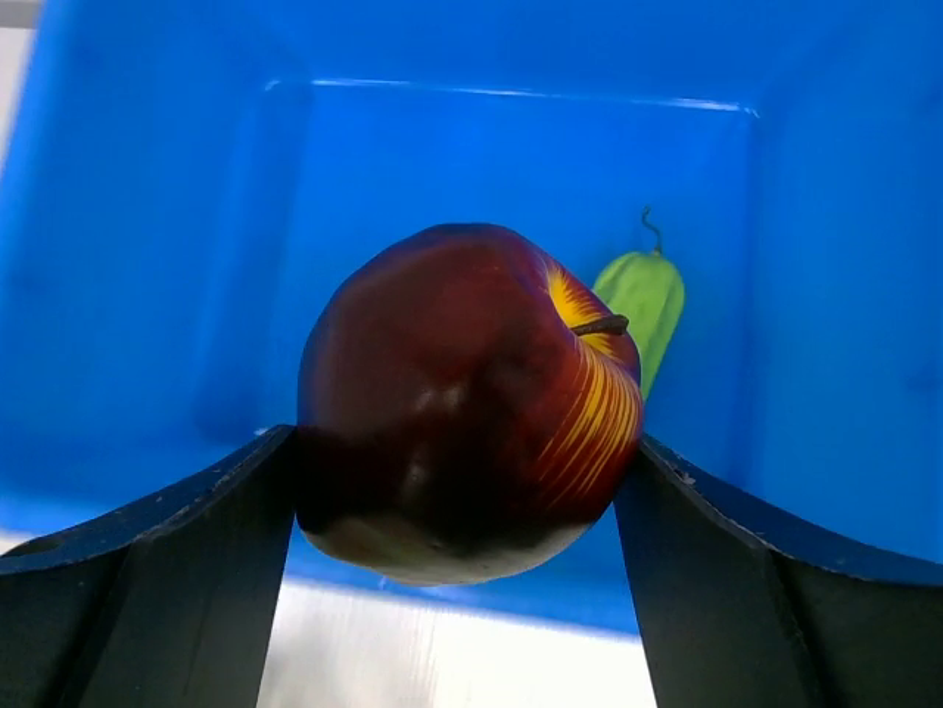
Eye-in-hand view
Input: Check whether the dark maroon ball measures more than 5 inches from side to side.
Options: Yes | No
Output: No
Input: What is the distance between the camera and the dark maroon ball?
Options: 1.5 inches | 3.8 inches | 0.9 inches | 2.4 inches
Output: 3.8 inches
Input: Estimate the camera's range to the green pod.
Options: 11.0 inches | 22.1 inches
Output: 11.0 inches
Input: Give me the direct distance from the green pod seen at (644, 303) to the dark maroon ball seen at (464, 398).
Options: 8.0 inches | 0.8 inches | 3.7 inches | 1.7 inches
Output: 8.0 inches
